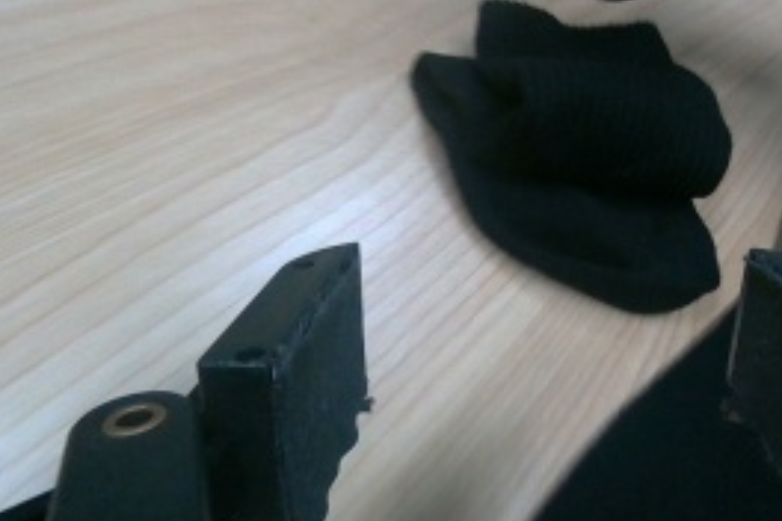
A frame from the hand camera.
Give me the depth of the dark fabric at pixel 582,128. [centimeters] 18cm
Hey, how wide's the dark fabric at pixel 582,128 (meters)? 0.09m
